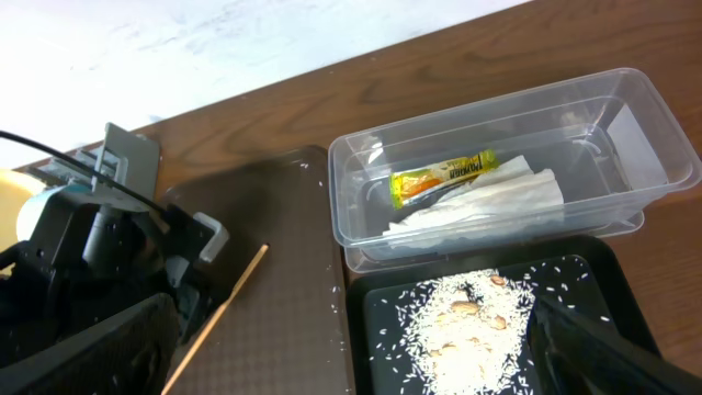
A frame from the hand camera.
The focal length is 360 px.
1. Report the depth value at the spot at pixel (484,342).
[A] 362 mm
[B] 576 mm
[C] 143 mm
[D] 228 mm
A
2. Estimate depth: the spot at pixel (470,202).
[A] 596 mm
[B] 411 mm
B
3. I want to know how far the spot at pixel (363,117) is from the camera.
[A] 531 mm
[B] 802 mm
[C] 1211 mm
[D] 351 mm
A
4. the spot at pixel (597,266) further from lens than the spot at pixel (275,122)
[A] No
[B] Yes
A
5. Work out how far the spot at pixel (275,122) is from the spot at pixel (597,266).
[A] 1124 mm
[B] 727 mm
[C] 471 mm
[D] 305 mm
C
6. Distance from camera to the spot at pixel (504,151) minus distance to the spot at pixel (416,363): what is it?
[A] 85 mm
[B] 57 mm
B
